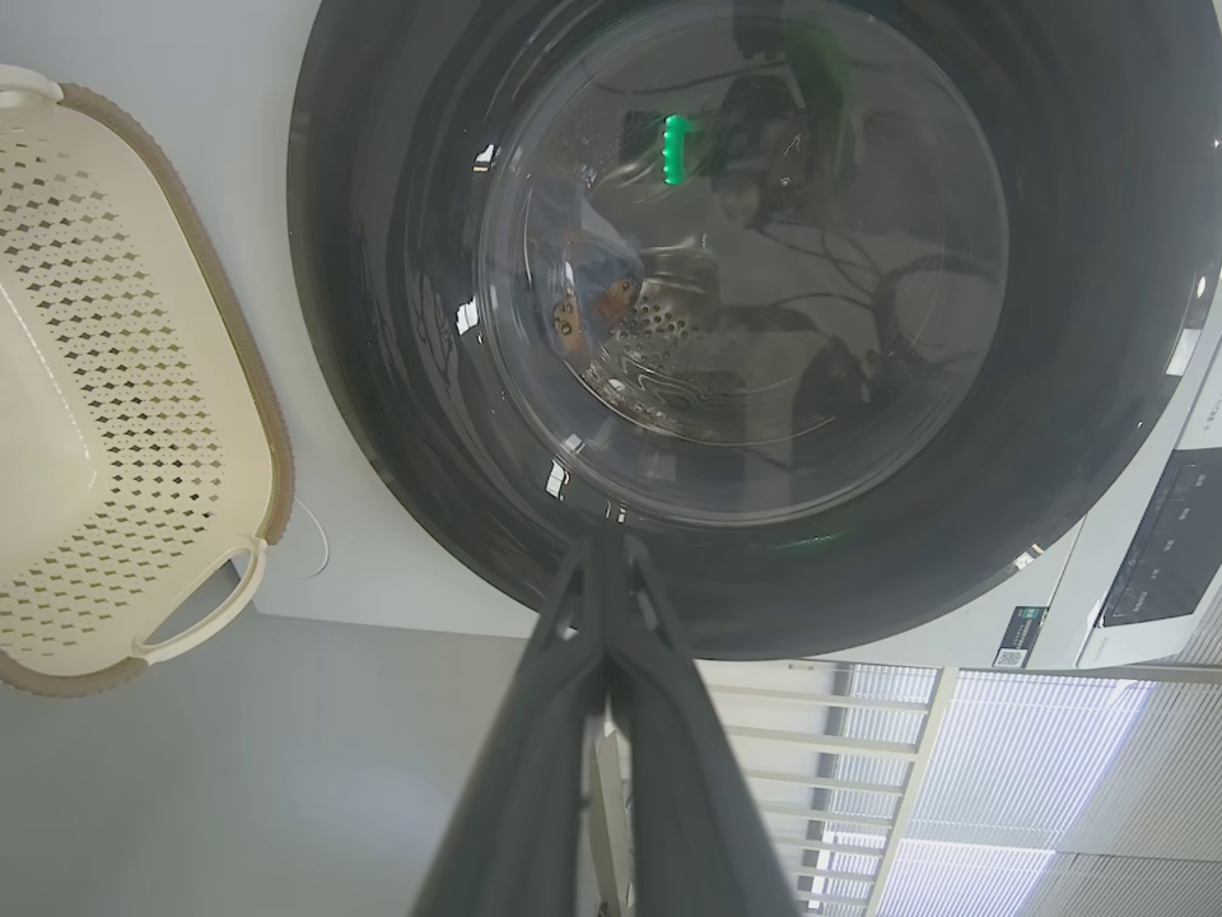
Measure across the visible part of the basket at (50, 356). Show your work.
Physical size ≈ 29.3 cm
Edge pixels: (50, 83), (50, 693)
Apparent size = 693 - 83 = 610 px
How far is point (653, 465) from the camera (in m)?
0.403
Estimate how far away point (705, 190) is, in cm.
32.9
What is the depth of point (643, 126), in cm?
32.0
